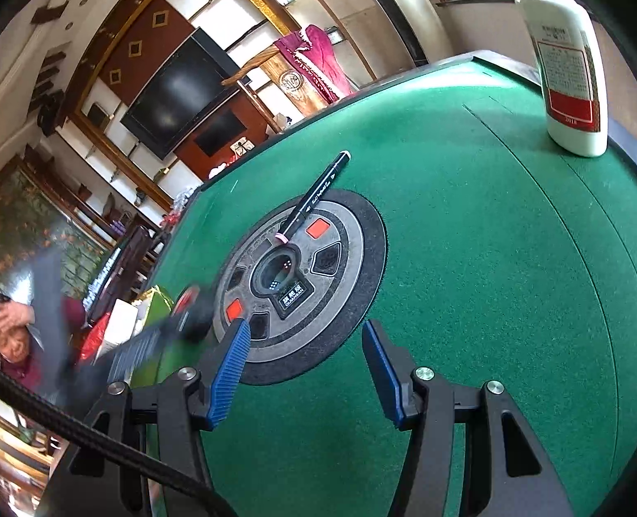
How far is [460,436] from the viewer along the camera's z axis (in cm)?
9.2

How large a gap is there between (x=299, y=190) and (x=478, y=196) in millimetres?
225

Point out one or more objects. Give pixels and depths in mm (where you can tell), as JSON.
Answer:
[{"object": "tape roll", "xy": [185, 300]}, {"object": "black marker pen", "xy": [317, 192], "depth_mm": 283}, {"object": "white bottle", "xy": [572, 73]}, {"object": "maroon jacket", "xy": [29, 375]}]

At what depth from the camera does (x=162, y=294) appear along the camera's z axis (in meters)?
0.339

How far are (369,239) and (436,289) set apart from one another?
0.077m

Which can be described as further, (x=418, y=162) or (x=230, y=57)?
(x=230, y=57)

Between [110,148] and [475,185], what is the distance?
304.1 centimetres

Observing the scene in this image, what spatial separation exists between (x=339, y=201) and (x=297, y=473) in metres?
0.249

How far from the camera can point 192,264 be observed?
15.59 inches

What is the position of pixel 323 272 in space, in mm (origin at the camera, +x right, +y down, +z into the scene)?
(4, 12, 217)

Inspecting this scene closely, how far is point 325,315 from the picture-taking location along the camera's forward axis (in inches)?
7.44

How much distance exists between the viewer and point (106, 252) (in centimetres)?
231.6

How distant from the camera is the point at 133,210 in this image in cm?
251.6

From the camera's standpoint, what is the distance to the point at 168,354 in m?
0.280

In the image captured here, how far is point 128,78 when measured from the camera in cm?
135.3

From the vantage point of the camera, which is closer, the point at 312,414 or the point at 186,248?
the point at 312,414

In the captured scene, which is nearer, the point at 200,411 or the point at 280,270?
the point at 200,411

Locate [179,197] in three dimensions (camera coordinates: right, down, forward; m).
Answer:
(-1.464, -0.654, 2.359)
